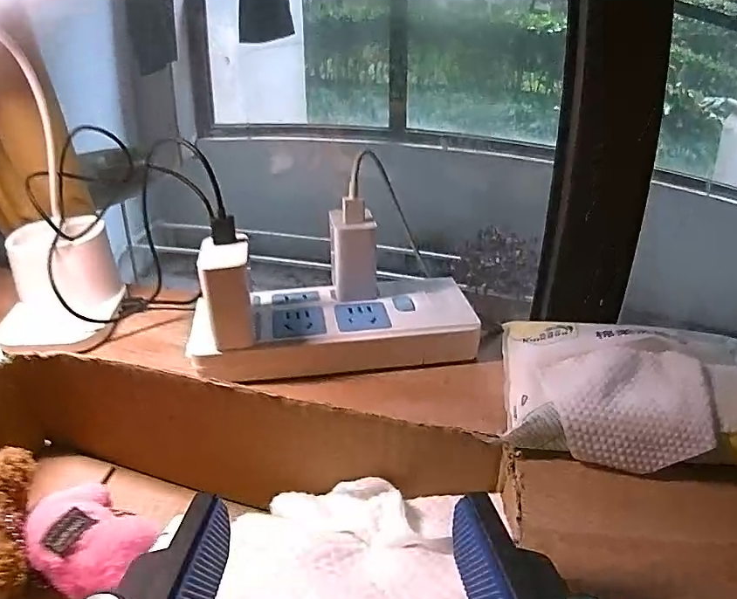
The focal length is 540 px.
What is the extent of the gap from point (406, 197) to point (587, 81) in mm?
202

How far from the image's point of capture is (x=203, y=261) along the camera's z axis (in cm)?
29.9

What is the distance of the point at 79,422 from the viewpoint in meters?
0.254

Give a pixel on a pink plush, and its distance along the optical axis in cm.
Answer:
(83, 547), 18.0 cm

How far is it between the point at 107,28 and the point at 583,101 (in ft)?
1.383

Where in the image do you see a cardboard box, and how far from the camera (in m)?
(208, 420), 0.228 m

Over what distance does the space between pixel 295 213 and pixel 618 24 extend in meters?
0.338

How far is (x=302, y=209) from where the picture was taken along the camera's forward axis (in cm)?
51.4

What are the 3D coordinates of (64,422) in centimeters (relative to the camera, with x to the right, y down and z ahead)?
(-16.8, 6.4, 25.7)

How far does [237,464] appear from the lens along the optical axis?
233 millimetres

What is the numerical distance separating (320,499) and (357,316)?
0.520 feet

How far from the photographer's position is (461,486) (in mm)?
204

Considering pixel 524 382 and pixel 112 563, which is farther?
pixel 524 382

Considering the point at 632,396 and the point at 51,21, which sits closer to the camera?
the point at 632,396

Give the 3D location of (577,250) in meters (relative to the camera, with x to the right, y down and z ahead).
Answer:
(0.168, -0.042, 0.410)

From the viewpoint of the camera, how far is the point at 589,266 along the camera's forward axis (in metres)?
0.412

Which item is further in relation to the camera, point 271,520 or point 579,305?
point 579,305

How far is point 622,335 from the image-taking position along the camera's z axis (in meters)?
0.308

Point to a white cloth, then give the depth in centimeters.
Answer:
(348,572), 14.4 centimeters

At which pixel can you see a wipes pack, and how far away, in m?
[628,395], 0.270 m

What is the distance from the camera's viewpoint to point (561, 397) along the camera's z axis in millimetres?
278
